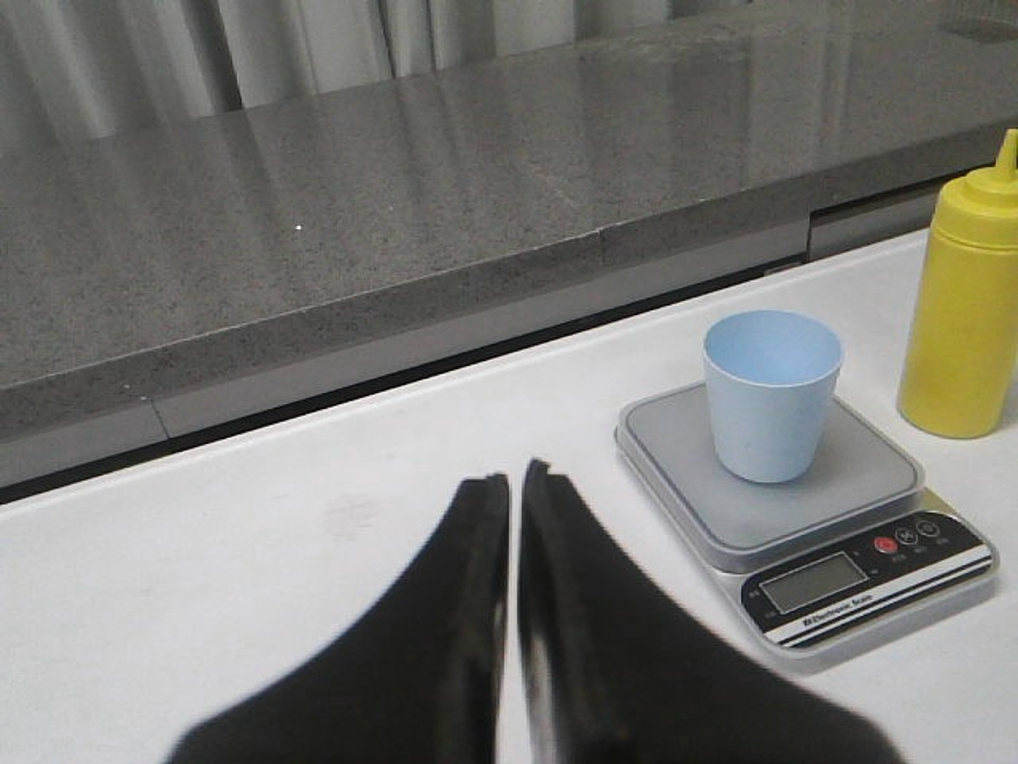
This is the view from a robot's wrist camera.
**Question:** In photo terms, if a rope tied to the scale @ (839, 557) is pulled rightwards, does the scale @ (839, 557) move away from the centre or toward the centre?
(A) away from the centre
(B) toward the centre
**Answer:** A

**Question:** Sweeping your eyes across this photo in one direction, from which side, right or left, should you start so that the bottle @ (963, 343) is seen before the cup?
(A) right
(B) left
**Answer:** A

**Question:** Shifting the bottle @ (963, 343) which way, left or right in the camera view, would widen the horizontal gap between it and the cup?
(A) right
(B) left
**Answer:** A

